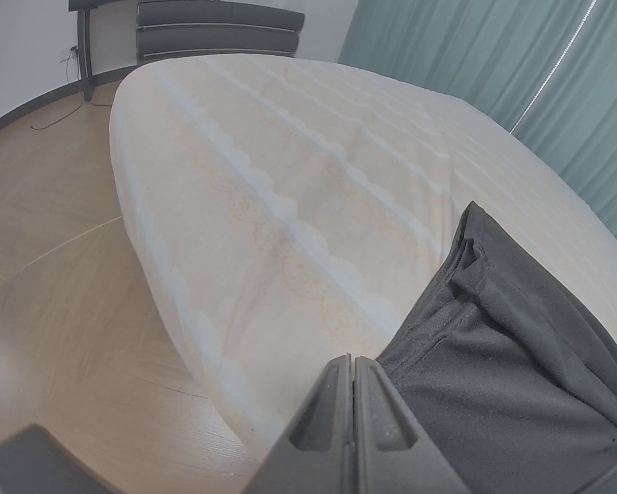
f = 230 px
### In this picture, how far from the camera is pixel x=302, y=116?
~22.1cm.

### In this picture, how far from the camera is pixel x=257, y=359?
~9.4cm.

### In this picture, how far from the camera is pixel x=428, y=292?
~12.2cm.

